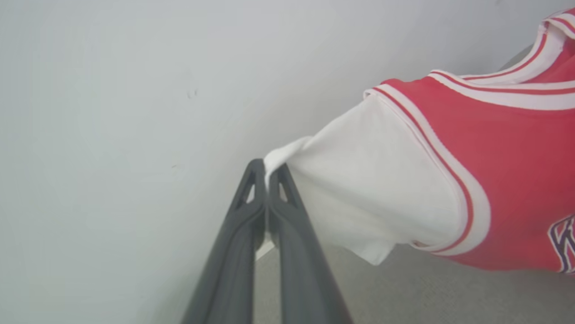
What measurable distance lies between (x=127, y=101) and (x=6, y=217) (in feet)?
0.804

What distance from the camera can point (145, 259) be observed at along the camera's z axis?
490mm

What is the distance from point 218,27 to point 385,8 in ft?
0.975

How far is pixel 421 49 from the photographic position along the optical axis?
0.532 meters

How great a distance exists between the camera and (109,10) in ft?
1.105

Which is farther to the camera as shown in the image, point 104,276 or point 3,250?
point 104,276

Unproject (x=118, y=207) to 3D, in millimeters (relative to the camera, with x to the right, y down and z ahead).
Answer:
(-278, 76, 436)

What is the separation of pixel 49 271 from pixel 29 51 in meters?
0.346

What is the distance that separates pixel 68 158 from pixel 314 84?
412 mm

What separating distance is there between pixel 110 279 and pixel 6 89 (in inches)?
13.56

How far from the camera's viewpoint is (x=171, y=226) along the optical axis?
1.613 feet

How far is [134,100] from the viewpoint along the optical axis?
0.394 metres

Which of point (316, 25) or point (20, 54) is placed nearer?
point (20, 54)

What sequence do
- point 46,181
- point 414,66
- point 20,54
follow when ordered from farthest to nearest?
1. point 414,66
2. point 46,181
3. point 20,54

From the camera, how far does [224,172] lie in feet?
1.658

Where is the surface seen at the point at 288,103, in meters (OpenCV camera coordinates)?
(0.002, -0.108, 0.499)

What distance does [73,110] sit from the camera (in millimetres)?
358

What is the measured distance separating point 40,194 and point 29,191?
1.4 cm

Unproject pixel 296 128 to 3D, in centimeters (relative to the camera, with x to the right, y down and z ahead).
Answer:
(1.7, -6.5, 52.7)

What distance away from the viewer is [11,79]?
30.6cm

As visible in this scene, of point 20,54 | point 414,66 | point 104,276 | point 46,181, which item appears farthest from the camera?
point 414,66

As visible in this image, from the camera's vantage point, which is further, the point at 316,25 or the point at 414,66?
the point at 414,66

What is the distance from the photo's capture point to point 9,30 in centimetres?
28.7
